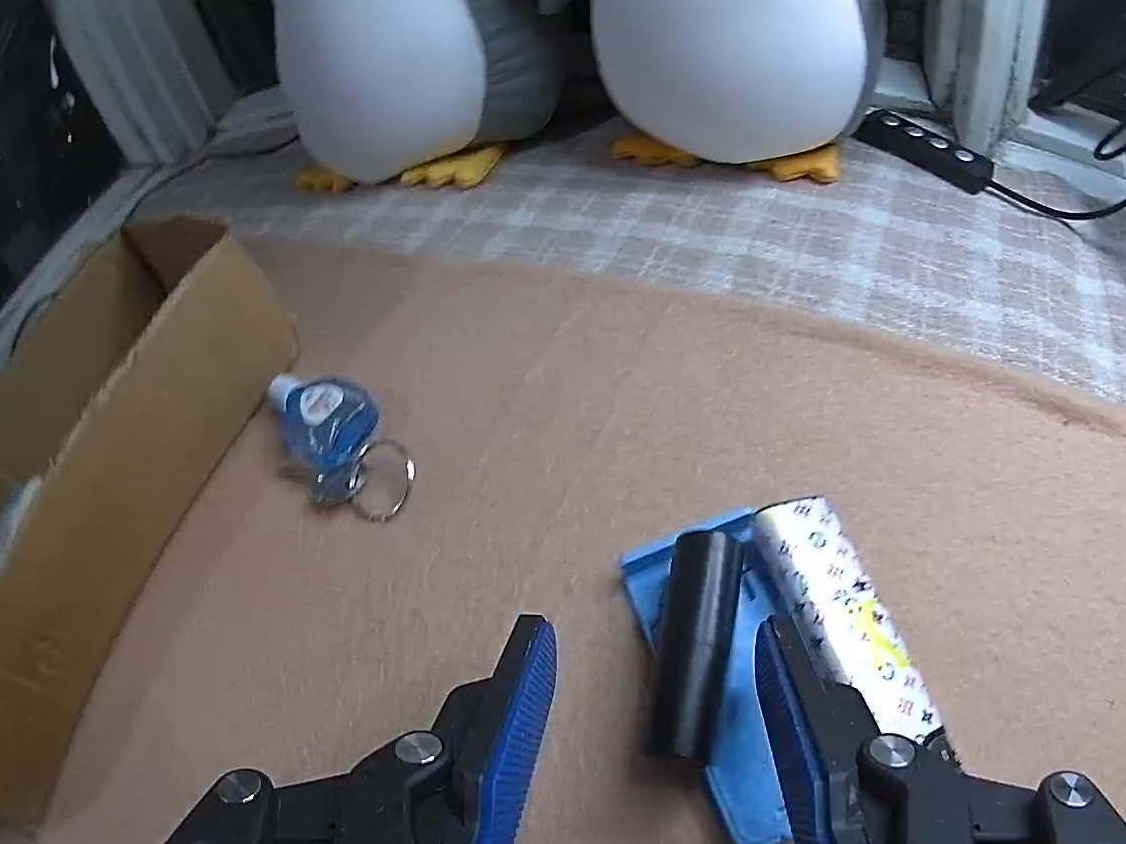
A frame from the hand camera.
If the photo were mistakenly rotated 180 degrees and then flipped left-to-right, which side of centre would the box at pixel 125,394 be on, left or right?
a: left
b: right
a
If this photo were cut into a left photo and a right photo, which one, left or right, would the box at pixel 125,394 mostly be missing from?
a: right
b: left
a
